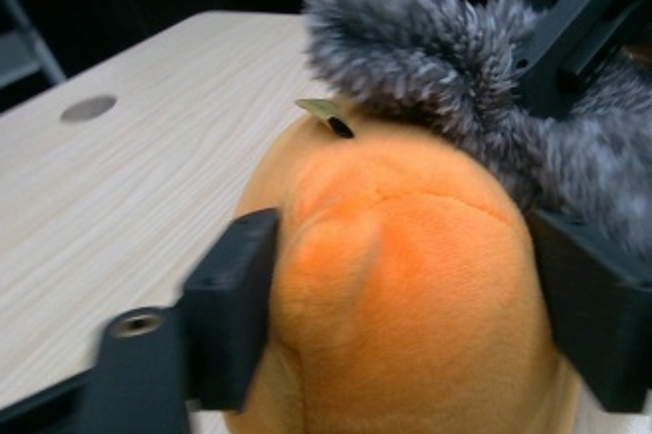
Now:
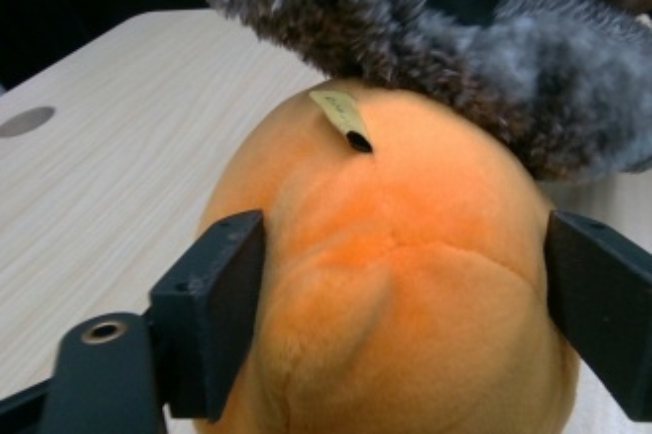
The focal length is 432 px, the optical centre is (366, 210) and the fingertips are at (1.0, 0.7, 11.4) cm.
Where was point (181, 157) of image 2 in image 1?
[234, 158]
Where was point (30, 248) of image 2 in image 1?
[84, 234]
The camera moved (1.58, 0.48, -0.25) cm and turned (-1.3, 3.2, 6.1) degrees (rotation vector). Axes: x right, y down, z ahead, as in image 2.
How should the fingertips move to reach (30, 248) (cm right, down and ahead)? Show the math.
Same point in image 1: (84, 234)
Lens distortion: small
Without the rotation = (84, 234) rotated by (1.3, -3.2, -6.1) degrees = (53, 257)
Shift in x = 53 − 30 = 23 px
Pixels from centre = 53 − 366 = -313 px
Depth = (focal length × move right − pixels from centre × move ahead) ÷ shift = (432 × 1.58 − (-313) × (-0.25)) ÷ 23 = (682.56 − 78.25) ÷ 23 = 604.31 ÷ 23 = 26.3 cm
Right of the camera ≈ -20.7 cm
Down from the camera ≈ 2.4 cm
Offset = (right, down, depth) − fingertips = (-20.7, 2.4, 26.3) − (1.0, 0.7, 11.4) = (-21.7, 1.7, 14.9) cm
Would the fingertips close on that exact spot? no
